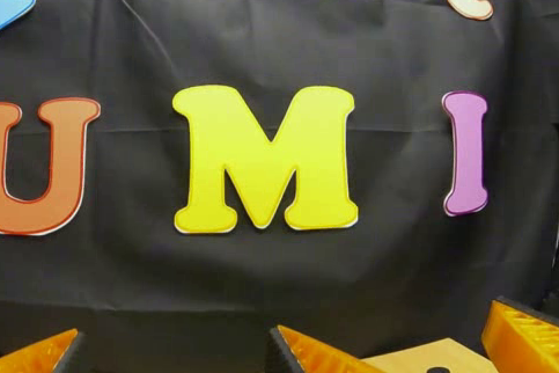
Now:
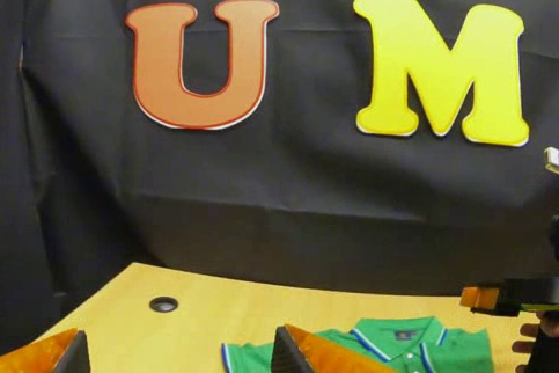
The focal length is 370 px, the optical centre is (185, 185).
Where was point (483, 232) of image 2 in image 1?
[321, 311]
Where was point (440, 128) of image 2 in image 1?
[261, 221]
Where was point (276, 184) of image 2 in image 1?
[97, 286]
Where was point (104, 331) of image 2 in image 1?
out of view
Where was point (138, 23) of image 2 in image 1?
out of view
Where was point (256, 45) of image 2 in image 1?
[76, 149]
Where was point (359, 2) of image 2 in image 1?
[178, 99]
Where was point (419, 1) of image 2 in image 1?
[241, 92]
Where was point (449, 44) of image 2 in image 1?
[270, 135]
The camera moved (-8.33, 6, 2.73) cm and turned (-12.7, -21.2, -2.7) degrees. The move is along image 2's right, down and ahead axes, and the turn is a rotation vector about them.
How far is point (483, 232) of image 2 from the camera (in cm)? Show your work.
Match in image 1: (321, 311)
Lens distortion: too large to triangulate
Depth by eye ≈ 52.8 cm
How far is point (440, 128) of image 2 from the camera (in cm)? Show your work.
Match in image 1: (261, 221)
Lens distortion: too large to triangulate
Depth by eye ≈ 53.2 cm
